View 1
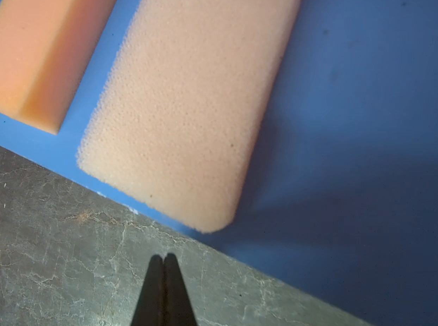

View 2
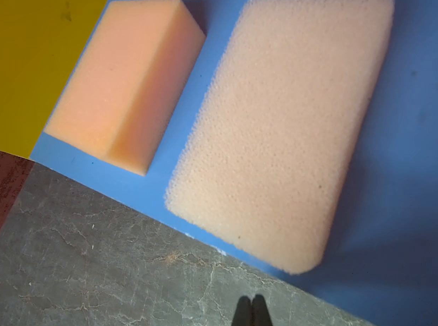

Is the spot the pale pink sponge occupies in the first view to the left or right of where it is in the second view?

left

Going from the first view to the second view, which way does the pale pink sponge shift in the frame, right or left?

right

